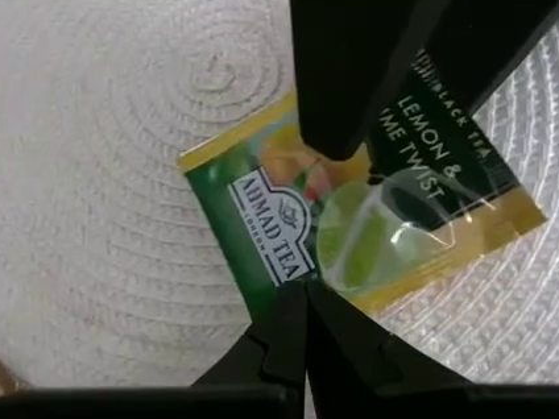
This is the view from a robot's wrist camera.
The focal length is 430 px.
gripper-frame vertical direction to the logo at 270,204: up
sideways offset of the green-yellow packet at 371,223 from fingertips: right by 0.013 m
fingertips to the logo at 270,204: 0.025 m
